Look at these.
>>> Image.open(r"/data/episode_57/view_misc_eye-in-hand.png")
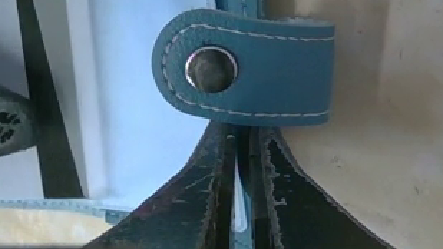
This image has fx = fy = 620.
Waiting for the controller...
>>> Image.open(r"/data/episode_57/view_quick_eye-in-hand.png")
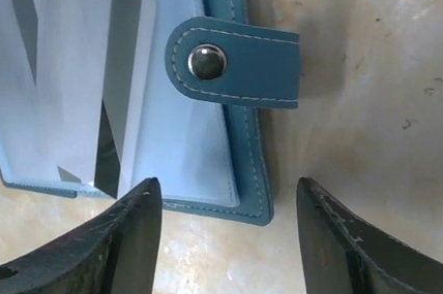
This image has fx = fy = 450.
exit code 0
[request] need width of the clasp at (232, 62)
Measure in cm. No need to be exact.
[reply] 2 centimetres
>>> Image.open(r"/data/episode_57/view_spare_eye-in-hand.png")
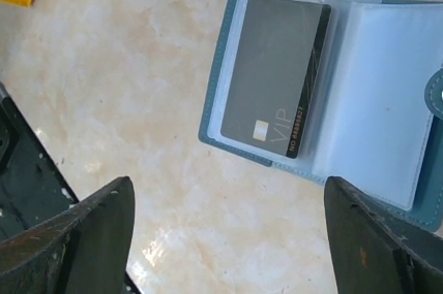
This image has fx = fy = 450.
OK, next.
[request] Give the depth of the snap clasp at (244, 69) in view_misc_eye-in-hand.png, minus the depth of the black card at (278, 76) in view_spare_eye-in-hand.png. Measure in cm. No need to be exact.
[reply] -14 centimetres
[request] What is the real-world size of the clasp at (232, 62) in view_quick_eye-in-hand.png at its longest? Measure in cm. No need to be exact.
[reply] 4 centimetres
